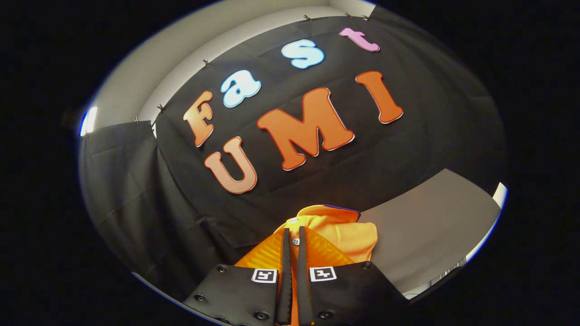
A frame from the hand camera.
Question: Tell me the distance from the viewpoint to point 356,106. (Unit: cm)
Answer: 56.2

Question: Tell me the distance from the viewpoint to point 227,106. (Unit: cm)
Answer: 62.8

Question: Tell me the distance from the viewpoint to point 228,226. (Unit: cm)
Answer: 77.6

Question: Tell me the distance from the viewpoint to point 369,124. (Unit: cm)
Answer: 57.4

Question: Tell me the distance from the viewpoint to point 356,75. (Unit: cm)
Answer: 52.2

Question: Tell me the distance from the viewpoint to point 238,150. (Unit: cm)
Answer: 65.8

